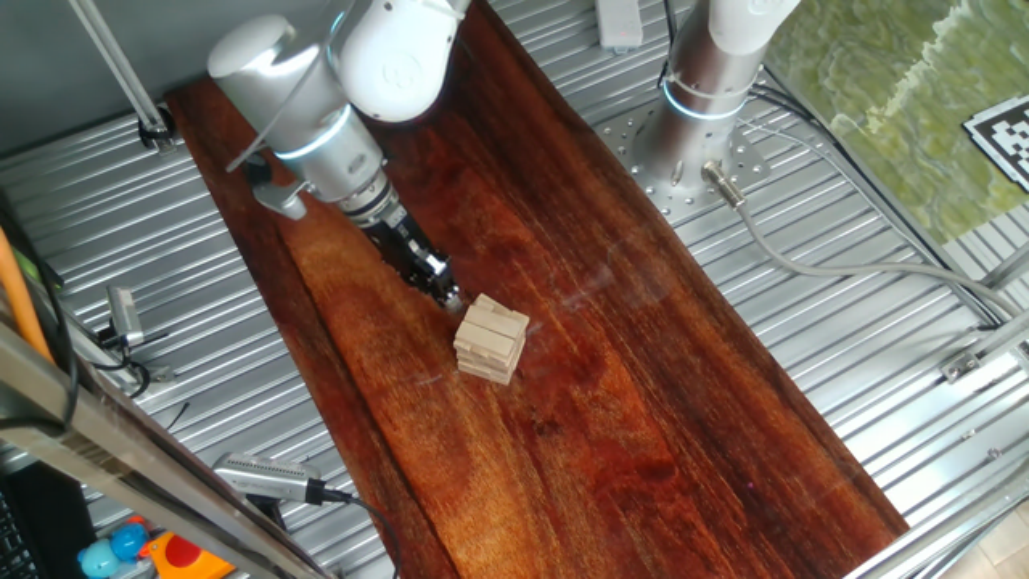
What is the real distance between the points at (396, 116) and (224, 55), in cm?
18.3
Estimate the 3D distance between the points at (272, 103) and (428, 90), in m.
0.178
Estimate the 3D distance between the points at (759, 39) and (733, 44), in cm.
3.4
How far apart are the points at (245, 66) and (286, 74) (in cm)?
4.0
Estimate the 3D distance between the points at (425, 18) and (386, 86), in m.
0.069
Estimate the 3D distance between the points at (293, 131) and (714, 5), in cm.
52.2
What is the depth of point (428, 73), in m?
0.690
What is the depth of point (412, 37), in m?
0.668
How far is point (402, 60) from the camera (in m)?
0.674
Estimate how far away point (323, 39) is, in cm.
72.5
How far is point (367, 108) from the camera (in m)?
0.693
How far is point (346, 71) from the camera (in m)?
0.674
